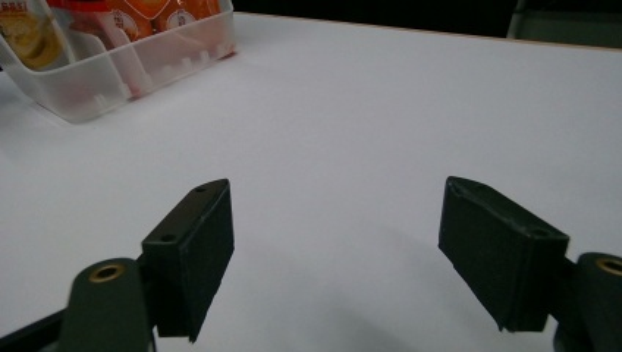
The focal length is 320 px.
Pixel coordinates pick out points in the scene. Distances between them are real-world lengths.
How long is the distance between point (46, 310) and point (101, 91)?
22.0cm

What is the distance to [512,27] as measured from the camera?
1.402 metres

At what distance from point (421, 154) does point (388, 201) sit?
0.050 meters

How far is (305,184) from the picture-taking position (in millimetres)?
198

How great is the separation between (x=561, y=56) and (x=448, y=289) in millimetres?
295

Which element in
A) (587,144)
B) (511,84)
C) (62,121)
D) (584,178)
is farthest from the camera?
(62,121)

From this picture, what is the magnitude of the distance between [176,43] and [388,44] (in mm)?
238

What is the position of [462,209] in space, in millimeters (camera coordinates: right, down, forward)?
(43, 9, 89)

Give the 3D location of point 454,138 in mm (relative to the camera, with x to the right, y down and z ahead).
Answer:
(99, -26, 217)

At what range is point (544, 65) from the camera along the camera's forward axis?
0.291 metres

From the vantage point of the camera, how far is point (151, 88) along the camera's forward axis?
337 mm

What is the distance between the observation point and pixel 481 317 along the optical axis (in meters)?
0.124

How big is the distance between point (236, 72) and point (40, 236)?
242 mm

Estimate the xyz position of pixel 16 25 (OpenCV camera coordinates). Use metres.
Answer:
(-0.267, -0.138, 0.289)

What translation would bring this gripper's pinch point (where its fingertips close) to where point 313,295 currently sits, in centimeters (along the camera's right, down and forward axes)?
(-0.7, 4.4, 2.8)

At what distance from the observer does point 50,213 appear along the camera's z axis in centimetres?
20.3

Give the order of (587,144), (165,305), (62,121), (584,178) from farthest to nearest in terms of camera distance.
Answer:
(62,121) → (587,144) → (584,178) → (165,305)

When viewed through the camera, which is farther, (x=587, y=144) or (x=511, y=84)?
(x=511, y=84)

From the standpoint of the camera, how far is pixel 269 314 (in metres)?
0.135

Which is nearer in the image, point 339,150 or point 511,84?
point 339,150

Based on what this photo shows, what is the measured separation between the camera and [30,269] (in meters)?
0.169

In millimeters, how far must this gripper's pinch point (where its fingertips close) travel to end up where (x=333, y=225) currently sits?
61

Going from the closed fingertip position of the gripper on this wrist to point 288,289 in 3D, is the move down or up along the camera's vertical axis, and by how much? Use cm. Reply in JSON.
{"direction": "down", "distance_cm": 4.3}

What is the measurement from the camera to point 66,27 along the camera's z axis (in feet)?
1.023

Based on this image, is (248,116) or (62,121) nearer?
(248,116)

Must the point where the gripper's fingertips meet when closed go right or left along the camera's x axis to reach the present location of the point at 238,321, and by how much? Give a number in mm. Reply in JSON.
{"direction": "left", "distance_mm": 39}
